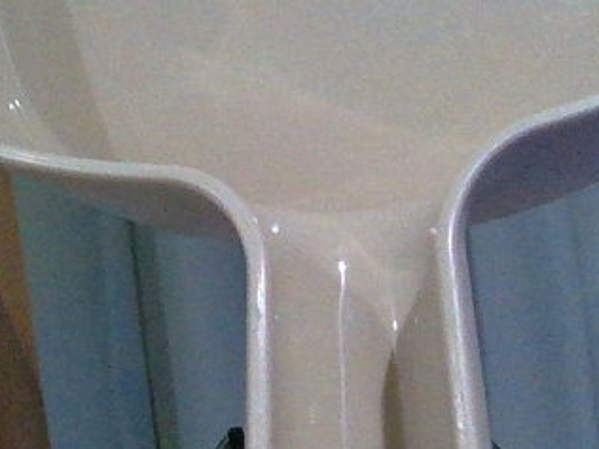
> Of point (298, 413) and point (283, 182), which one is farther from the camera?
Point (283, 182).
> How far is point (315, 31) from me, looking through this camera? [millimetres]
193 mm.
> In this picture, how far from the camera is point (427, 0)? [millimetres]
189 mm.
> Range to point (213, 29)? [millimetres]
200 mm.
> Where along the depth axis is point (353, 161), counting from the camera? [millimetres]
177 mm.
